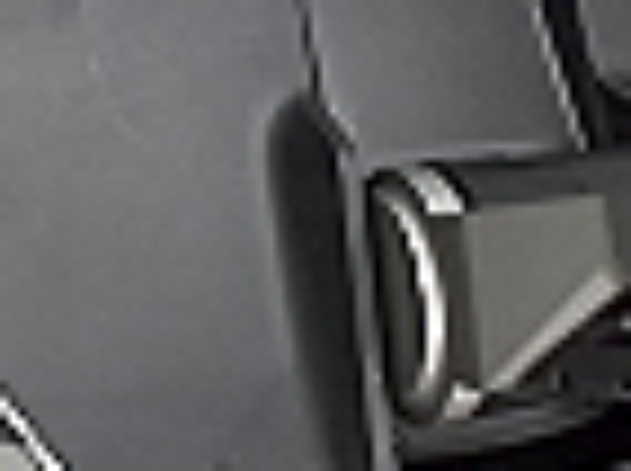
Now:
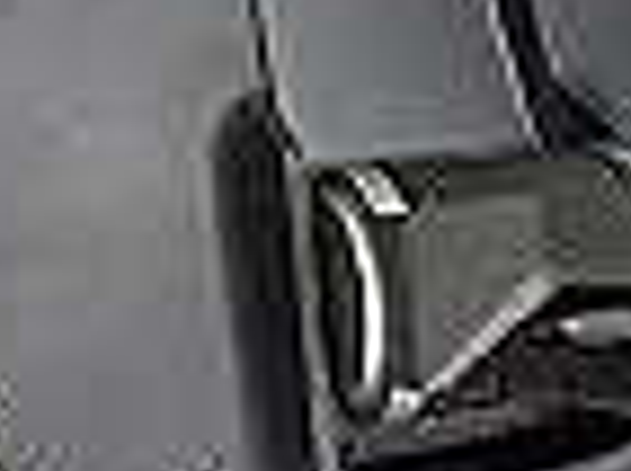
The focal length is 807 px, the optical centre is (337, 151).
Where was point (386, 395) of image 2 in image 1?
[446, 394]
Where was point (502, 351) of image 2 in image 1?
[564, 350]
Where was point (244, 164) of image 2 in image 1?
[297, 164]
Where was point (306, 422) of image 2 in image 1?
[360, 421]
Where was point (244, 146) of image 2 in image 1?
[297, 146]
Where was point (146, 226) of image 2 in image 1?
[202, 225]
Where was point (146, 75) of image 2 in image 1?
[199, 76]
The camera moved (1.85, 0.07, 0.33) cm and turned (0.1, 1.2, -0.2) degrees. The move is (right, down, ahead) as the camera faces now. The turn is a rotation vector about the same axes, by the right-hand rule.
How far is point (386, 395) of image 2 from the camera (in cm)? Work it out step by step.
Same point in image 1: (446, 394)
Lens distortion: small
Without the rotation = (446, 394) rotated by (-0.1, -1.2, 0.2) degrees = (428, 395)
Disparity in x = 428 - 386 = 42 px
Pixels from centre = 428 - 337 = 91 px
Depth = (focal length * move right - pixels from centre * move ahead) / disparity = (807 * 1.85 - 91 * 0.33) / 42 = (1492.95 - 30.03) / 42 = 1462.92 / 42 = 34.8 cm
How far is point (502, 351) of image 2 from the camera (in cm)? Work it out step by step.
Same point in image 1: (564, 350)
Lens distortion: small
Without the rotation = (564, 350) rotated by (-0.1, -1.2, 0.2) degrees = (545, 351)
Disparity in x = 545 - 502 = 43 px
Pixels from centre = 545 - 337 = 208 px
Depth = (focal length * move right - pixels from centre * move ahead) / disparity = (807 * 1.85 - 208 * 0.33) / 43 = (1492.95 - 68.64) / 43 = 1424.31 / 43 = 33.1 cm
